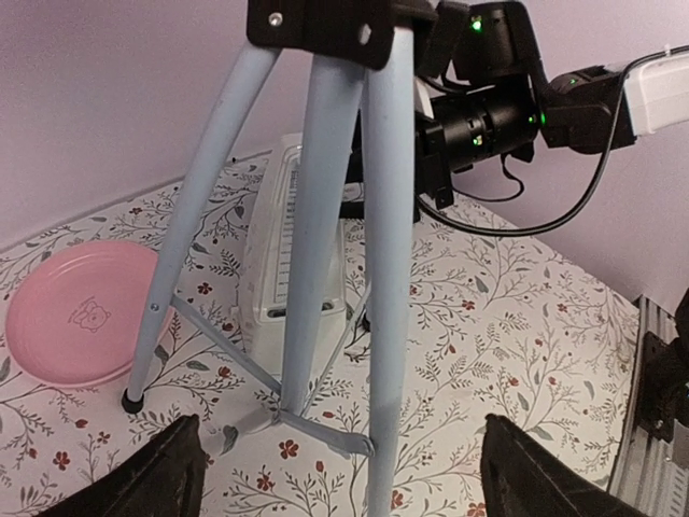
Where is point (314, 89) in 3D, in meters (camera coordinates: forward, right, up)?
(0.118, -0.009, 0.057)

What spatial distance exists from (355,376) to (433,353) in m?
0.091

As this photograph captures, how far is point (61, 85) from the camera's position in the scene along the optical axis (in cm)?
34.8

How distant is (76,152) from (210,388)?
0.386 meters

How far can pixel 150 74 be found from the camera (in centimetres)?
43.9

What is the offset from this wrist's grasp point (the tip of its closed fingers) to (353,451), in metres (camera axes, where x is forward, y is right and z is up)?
(0.061, 0.005, -0.041)

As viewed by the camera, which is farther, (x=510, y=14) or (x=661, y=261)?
(x=661, y=261)

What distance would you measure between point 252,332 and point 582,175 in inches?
23.09

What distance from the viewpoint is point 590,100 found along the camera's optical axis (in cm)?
21.2

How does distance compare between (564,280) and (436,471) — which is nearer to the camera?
(436,471)

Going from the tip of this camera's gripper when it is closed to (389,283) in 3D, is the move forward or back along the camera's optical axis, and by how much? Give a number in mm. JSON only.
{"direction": "forward", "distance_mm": 21}

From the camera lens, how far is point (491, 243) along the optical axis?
553 millimetres

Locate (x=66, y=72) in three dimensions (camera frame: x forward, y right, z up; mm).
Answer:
(343, -357, 235)

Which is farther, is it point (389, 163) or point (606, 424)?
point (606, 424)

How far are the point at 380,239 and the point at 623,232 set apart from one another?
0.634 metres

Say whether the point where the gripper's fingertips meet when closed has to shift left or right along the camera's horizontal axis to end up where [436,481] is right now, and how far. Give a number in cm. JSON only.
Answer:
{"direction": "right", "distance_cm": 8.0}

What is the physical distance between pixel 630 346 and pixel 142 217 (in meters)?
0.737

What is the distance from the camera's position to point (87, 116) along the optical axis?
1.317 ft

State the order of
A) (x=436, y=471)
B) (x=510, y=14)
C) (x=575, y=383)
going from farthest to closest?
(x=575, y=383) > (x=436, y=471) > (x=510, y=14)

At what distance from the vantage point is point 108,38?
1.183 feet

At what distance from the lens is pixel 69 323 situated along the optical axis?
30.4 cm

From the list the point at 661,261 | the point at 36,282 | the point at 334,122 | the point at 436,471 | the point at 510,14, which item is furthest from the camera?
the point at 661,261

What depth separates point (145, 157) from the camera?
20.12 inches

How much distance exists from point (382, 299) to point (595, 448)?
369 millimetres

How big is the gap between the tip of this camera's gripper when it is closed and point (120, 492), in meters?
0.060

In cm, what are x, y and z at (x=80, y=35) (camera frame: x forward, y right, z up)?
(32.9, -33.4, 28.0)

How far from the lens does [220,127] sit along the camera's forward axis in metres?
0.123
